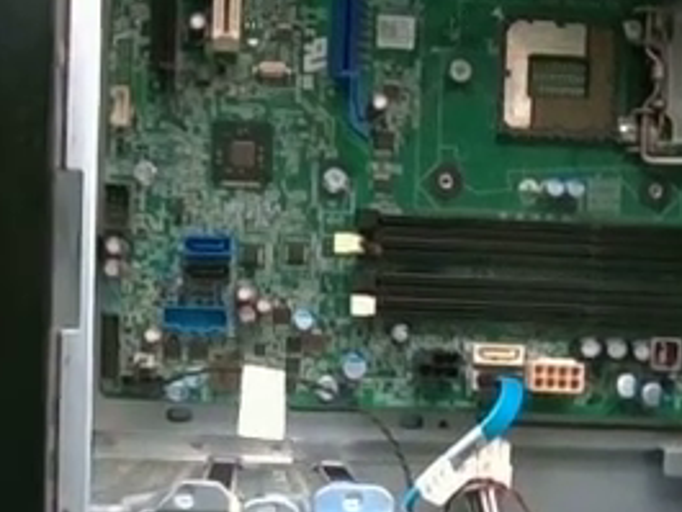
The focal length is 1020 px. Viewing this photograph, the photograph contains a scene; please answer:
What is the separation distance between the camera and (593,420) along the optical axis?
36.5 cm

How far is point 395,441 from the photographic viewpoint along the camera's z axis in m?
0.366

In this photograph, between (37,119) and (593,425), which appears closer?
(37,119)

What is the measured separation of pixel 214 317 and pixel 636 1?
0.605ft

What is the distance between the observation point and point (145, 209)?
0.356 metres

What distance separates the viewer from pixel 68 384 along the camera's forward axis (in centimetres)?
20.1

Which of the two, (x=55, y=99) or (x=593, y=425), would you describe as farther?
(x=593, y=425)

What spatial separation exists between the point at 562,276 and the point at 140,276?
5.78 inches

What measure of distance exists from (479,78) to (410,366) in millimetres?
103

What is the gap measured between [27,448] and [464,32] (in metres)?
0.236

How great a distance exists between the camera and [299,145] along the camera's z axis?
36.3cm

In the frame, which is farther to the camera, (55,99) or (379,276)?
(379,276)

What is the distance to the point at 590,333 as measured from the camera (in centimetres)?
36.2

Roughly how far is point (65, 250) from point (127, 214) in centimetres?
15.3

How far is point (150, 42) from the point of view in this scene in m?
0.361

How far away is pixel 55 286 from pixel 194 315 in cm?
15.2

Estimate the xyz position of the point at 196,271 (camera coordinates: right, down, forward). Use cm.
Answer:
(-5.0, 0.6, 35.2)

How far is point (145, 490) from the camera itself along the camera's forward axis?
0.800 feet

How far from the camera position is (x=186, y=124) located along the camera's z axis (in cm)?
36.0

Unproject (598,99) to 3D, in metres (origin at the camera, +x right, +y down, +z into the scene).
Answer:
(0.090, -0.053, 0.373)

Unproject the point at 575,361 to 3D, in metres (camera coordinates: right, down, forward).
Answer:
(0.080, 0.037, 0.354)
